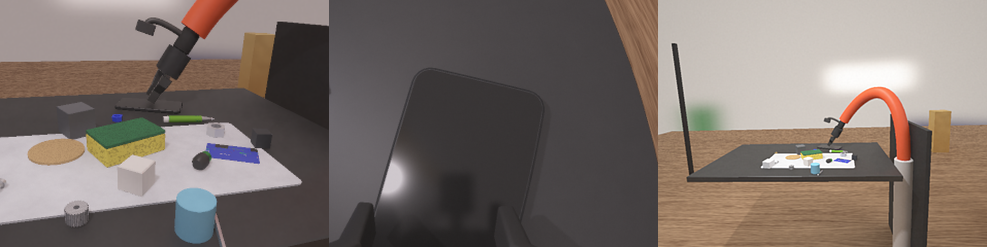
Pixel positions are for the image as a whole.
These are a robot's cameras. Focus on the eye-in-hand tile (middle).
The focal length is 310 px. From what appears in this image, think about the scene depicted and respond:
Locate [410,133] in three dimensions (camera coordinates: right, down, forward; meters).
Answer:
(-0.042, 0.005, 0.157)

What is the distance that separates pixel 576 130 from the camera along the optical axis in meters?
0.176

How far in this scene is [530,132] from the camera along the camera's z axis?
164 mm

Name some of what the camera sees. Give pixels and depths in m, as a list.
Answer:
- phone (449,194): 0.152 m

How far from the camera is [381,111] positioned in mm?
165

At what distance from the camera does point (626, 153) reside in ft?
0.579

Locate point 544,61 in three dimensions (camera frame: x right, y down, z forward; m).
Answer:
(0.031, -0.036, 0.183)

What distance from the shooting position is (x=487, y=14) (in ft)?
0.609

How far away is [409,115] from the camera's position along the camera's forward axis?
0.520ft

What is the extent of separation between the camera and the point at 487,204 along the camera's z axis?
0.504ft

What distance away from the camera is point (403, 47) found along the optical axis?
175 mm
